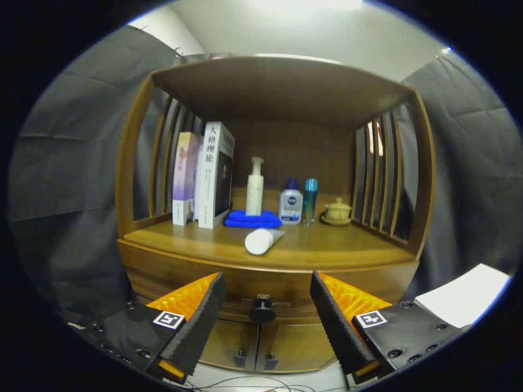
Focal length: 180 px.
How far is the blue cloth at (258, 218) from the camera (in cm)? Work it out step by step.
Physical size: about 12.3 cm
Opposite edges: (226, 218), (280, 219)
Size in the image = sqrt((280 - 226)^2 + (219 - 218)^2) = 54 px
Distance from the camera = focal length * physical size / size in the image = 180 * 12.3 / 54 = 41.0 cm
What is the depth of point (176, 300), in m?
0.089
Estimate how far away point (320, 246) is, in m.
0.305
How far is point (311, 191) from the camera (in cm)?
45.5
